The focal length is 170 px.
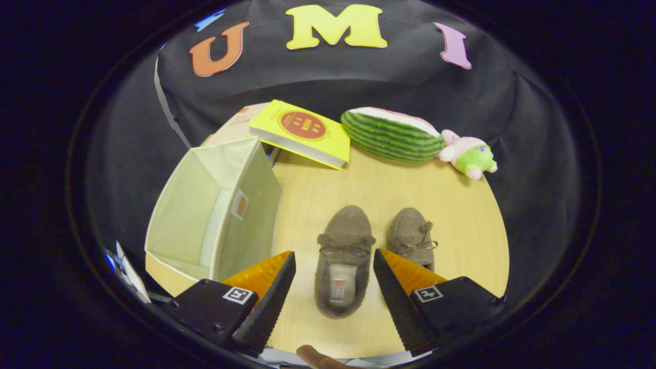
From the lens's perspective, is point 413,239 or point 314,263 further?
point 314,263

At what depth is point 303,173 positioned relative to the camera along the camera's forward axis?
0.42m

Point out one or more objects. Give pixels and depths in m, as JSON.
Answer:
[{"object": "cardboard box", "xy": [233, 128], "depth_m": 0.406}, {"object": "watermelon-slice plush", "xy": [391, 135], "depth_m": 0.361}, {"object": "wooden table", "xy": [461, 215], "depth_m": 0.322}, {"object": "small pink-and-green plush toy", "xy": [469, 153], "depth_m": 0.329}, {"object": "yellow book", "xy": [302, 132], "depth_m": 0.388}]

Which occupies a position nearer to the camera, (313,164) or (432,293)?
(432,293)

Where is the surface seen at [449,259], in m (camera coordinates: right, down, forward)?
(0.249, 0.179, 0.251)

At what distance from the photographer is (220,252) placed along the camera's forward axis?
12.6cm

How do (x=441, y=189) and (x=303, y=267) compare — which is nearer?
(x=303, y=267)

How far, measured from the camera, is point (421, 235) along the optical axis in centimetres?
23.5

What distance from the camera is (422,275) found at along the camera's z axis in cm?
8.7

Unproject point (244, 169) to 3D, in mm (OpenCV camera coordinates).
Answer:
(-116, -26, 195)

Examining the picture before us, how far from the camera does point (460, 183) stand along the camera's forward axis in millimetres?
389

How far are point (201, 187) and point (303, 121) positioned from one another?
0.33 meters

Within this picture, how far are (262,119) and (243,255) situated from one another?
0.35 metres

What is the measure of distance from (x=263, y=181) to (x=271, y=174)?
0.05 metres

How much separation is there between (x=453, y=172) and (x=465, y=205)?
138 millimetres

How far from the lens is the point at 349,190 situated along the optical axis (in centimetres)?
38.9

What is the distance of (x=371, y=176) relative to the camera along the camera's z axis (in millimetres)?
422

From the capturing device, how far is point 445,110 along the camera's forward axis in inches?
19.97
